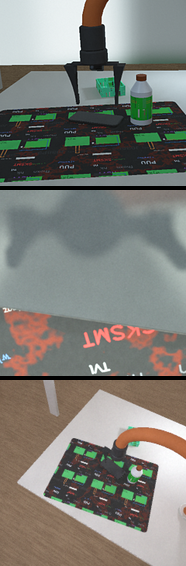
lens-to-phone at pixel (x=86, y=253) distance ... 13.9 cm.
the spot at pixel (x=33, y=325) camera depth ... 16.3 cm.
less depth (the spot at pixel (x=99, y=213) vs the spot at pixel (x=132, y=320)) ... The spot at pixel (x=99, y=213).
